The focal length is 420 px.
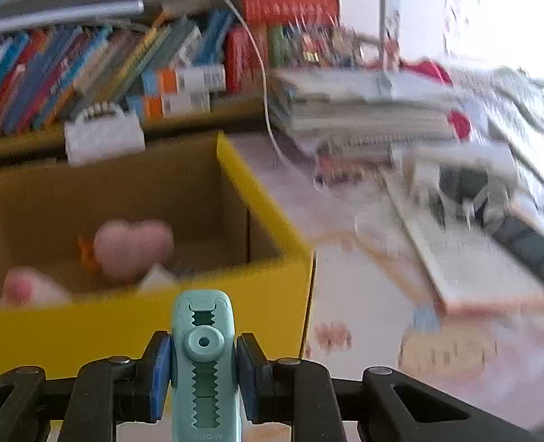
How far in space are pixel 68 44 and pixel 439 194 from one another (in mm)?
633

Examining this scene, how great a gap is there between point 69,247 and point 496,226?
490mm

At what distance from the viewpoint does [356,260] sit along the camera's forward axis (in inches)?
16.90

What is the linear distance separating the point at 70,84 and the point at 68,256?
1.354ft

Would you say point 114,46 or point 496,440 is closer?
point 496,440

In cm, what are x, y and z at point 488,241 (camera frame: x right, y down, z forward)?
(25.7, 2.0, 44.7)

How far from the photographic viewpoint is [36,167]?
1.123ft

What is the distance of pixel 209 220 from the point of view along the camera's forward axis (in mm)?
436

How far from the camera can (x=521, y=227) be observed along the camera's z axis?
0.46m

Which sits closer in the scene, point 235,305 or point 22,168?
point 235,305

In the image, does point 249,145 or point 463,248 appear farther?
point 249,145

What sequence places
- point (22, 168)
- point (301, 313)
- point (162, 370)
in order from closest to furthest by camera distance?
point (162, 370) < point (301, 313) < point (22, 168)

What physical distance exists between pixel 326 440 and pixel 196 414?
0.06 metres

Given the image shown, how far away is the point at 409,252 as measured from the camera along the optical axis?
0.44 metres

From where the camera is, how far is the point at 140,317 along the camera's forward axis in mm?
208

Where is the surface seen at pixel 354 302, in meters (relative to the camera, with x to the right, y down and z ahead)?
(0.076, 0.073, 0.374)

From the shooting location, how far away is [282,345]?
10.39 inches

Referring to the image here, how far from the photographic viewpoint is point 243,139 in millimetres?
717

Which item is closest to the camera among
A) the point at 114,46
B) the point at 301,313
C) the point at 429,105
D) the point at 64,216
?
the point at 301,313

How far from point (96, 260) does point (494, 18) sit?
1.45 metres

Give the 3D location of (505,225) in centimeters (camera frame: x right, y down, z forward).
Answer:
(29.2, 0.2, 46.4)

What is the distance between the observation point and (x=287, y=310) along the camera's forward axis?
0.25m

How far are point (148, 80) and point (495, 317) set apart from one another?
623 mm
